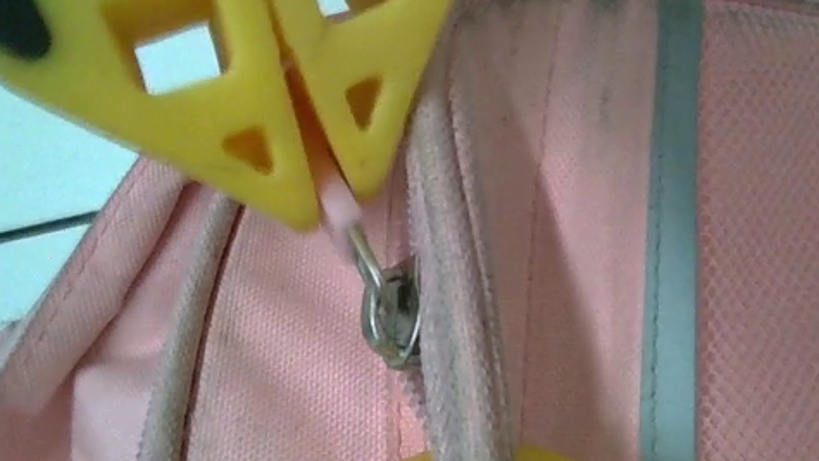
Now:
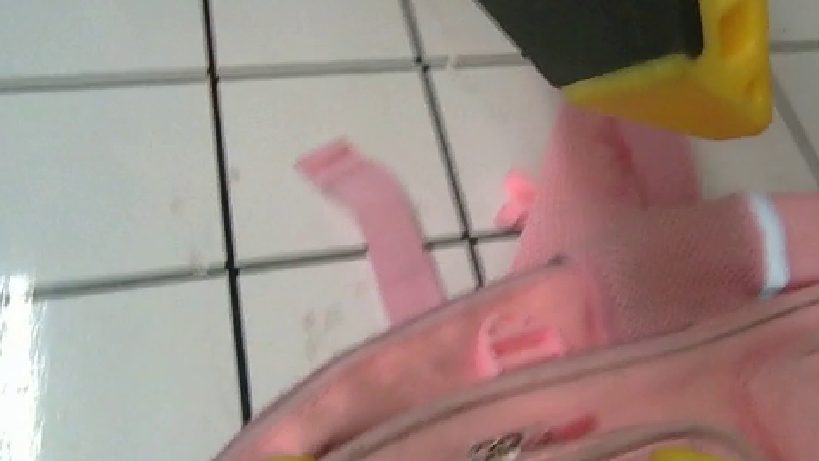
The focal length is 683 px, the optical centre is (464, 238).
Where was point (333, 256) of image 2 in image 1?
hidden
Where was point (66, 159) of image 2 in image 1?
hidden
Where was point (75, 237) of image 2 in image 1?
[65, 162]
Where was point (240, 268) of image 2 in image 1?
hidden
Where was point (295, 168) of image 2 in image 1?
hidden
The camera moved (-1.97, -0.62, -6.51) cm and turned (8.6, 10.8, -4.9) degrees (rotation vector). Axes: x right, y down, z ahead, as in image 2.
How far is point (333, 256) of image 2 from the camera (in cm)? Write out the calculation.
In image 1: hidden, so can't triangulate
Estimated depth ≈ 28.3 cm
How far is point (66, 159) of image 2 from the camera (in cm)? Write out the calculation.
In image 1: hidden, so can't triangulate
Estimated depth ≈ 27.9 cm
